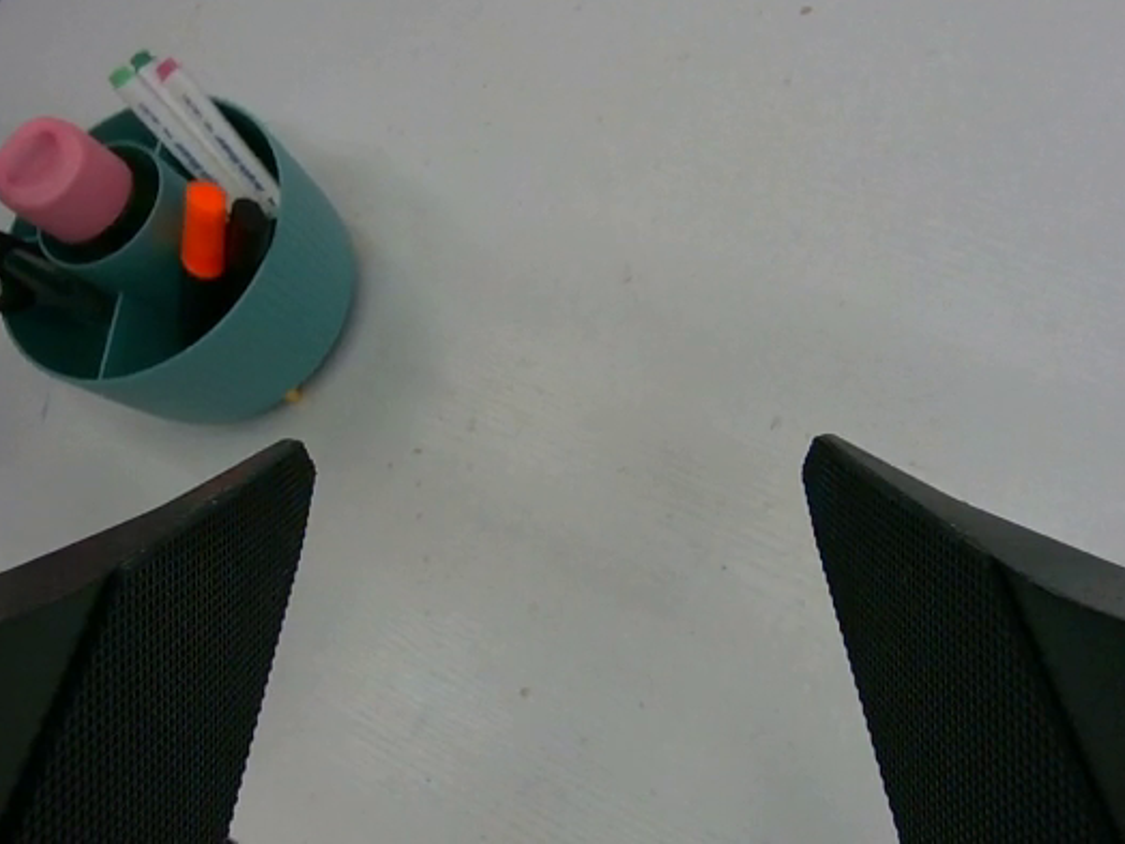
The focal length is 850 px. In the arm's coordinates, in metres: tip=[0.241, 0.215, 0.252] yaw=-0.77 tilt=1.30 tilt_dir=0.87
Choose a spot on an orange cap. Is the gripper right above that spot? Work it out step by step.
Orange cap: at (207, 200)
Going straight down, the gripper lands at: (700, 602)
Gap right in the picture ≈ -0.177 m
Gap up in the picture ≈ 0.148 m
Picture right, in the arm's axes = (cos(yaw), sin(yaw)) = (cos(-0.77), sin(-0.77)) = (0.718, -0.696)
Picture up, in the arm's axes = (-sin(yaw), cos(yaw)) = (0.696, 0.718)
Move = gap right × picture right + gap up × picture up = -0.177 × (0.718, -0.696) + 0.148 × (0.696, 0.718) = (-0.024, 0.229) m
New position = tip + move = (0.241, 0.215) + (-0.024, 0.229) = (0.217, 0.444) m
Length of the move = √((-0.024)² + 0.229²) = 0.230 m
Lined up (within 0.02 m)? 0.230 ≥ 0.02, so no
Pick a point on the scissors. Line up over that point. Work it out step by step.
Scissors: at (28, 280)
Going straight down, the gripper lands at: (700, 602)
Gap right in the picture ≈ -0.283 m
Gap up in the picture ≈ 0.137 m
Picture right, in the arm's axes = (cos(yaw), sin(yaw)) = (cos(-0.77), sin(-0.77)) = (0.718, -0.696)
Picture up, in the arm's axes = (-sin(yaw), cos(yaw)) = (0.696, 0.718)
Move = gap right × picture right + gap up × picture up = -0.283 × (0.718, -0.696) + 0.137 × (0.696, 0.718) = (-0.108, 0.295) m
New position = tip + move = (0.241, 0.215) + (-0.108, 0.295) = (0.133, 0.510) m
Length of the move = √((-0.108)² + 0.295²) = 0.314 m
Lined up before moving (within 0.02 m)? 0.314 ≥ 0.02, so no
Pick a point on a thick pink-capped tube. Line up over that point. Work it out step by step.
Thick pink-capped tube: at (54, 177)
Going straight down, the gripper lands at: (700, 602)
Gap right in the picture ≈ -0.222 m
Gap up in the picture ≈ 0.147 m
Picture right, in the arm's axes = (cos(yaw), sin(yaw)) = (cos(-0.77), sin(-0.77)) = (0.718, -0.696)
Picture up, in the arm's axes = (-sin(yaw), cos(yaw)) = (0.696, 0.718)
Move = gap right × picture right + gap up × picture up = -0.222 × (0.718, -0.696) + 0.147 × (0.696, 0.718) = (-0.057, 0.260) m
New position = tip + move = (0.241, 0.215) + (-0.057, 0.260) = (0.184, 0.475) m
Length of the move = √((-0.057)² + 0.260²) = 0.266 m
Lined up before moving (within 0.02 m)? 0.266 ≥ 0.02, so no
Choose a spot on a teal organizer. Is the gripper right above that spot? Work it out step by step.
Teal organizer: at (282, 327)
Going straight down, the gripper lands at: (700, 602)
Gap right in the picture ≈ -0.173 m
Gap up in the picture ≈ 0.117 m
Picture right, in the arm's axes = (cos(yaw), sin(yaw)) = (cos(-0.77), sin(-0.77)) = (0.718, -0.696)
Picture up, in the arm's axes = (-sin(yaw), cos(yaw)) = (0.696, 0.718)
Move = gap right × picture right + gap up × picture up = -0.173 × (0.718, -0.696) + 0.117 × (0.696, 0.718) = (-0.043, 0.204) m
New position = tip + move = (0.241, 0.215) + (-0.043, 0.204) = (0.198, 0.419) m
Length of the move = √((-0.043)² + 0.204²) = 0.208 m
Lined up (within 0.02 m)? 0.208 ≥ 0.02, so no
